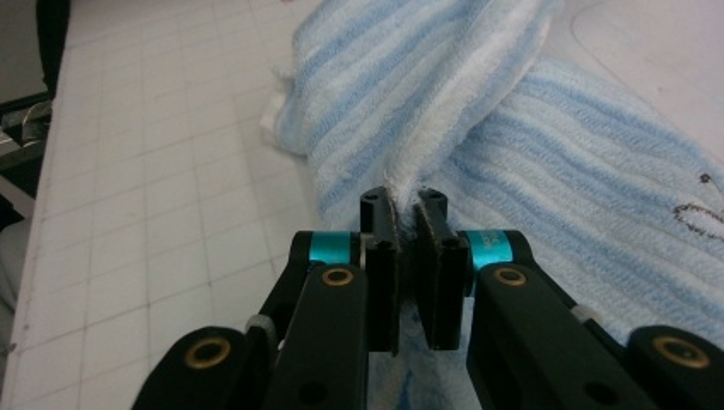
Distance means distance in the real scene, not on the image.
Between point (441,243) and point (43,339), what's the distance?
Approximately 151 millimetres.

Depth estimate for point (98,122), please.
Approximately 196 millimetres.

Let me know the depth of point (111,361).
Approximately 128 millimetres.

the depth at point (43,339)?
Approximately 135 millimetres.

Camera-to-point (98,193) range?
Approximately 169 millimetres.

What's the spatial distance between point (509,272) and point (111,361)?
Approximately 135 millimetres.

